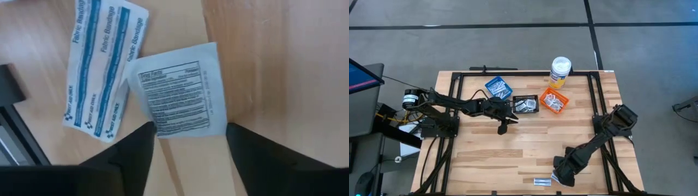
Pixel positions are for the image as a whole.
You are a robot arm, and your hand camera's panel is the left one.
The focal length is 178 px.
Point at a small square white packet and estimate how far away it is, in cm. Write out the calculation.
Position in the image: (180, 93)
Edge pixels: (168, 51), (182, 136)
Size in pixels = sqrt((182 - 168)^2 + (136 - 51)^2) = 86 px
True size: about 4.8 cm
Distance from the camera = focal length * true size / size in pixels = 178 * 4.8 / 86 = 9.9 cm
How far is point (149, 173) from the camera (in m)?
0.115
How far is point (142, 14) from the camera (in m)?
0.081
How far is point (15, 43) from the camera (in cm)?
9.4
